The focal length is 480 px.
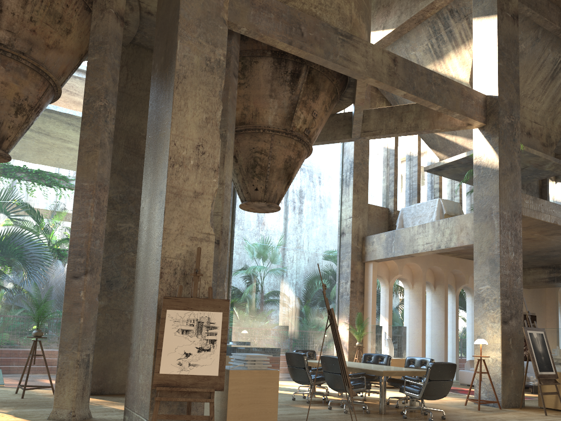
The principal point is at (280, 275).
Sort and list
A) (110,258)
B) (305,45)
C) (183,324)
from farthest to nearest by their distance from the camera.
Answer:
1. (110,258)
2. (305,45)
3. (183,324)

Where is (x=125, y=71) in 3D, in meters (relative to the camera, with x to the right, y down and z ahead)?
(-2.85, -3.76, 8.86)

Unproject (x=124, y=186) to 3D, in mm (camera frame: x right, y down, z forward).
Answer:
(-2820, -1603, 8680)

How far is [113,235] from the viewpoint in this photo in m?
8.54

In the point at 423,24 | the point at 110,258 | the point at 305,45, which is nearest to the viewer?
the point at 305,45

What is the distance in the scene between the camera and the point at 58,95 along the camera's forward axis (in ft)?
25.6

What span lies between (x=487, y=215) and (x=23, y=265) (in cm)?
3449

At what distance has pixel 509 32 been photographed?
10.2 metres

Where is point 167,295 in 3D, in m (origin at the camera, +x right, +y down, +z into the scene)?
(-1.25, 0.22, 5.32)

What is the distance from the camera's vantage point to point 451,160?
1337cm

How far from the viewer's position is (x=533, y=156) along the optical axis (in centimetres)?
1273

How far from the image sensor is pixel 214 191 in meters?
5.72

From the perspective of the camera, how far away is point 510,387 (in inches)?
364

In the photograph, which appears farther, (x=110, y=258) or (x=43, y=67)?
(x=110, y=258)

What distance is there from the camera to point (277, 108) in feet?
28.4

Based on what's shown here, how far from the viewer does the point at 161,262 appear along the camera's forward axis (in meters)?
5.32

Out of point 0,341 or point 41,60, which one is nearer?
point 41,60

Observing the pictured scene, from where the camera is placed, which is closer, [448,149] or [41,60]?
[41,60]

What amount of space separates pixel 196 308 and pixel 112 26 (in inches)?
174

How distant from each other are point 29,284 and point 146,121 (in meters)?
31.0

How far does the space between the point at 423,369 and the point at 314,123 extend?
5069 mm

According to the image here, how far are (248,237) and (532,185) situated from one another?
38082 millimetres

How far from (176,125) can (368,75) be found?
431cm
